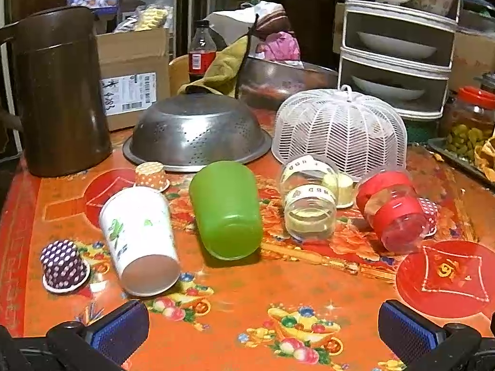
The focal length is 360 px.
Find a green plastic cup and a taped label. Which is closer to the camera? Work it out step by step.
Green plastic cup: at (225, 210), depth ~ 32.6 cm
Taped label: at (307, 193), depth ~ 36.2 cm
Compare the depths: 32.6 < 36.2
Closer: green plastic cup
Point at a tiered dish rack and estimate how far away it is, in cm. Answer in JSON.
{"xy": [401, 26], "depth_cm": 56.3}
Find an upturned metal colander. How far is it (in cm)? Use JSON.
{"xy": [195, 134], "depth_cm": 51.8}
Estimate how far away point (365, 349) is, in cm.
26.9
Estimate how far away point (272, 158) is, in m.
0.568
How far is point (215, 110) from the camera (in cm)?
55.0
